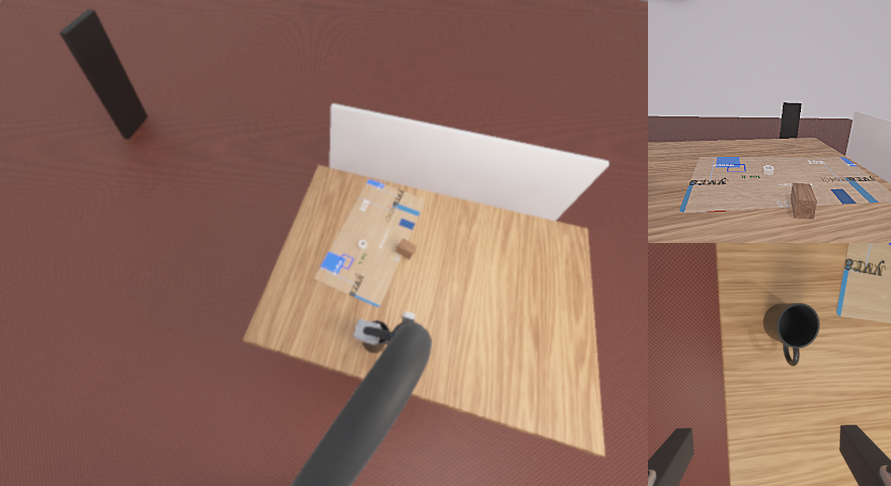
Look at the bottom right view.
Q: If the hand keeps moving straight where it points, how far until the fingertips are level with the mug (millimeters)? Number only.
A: 366
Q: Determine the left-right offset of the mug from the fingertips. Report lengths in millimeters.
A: right: 52
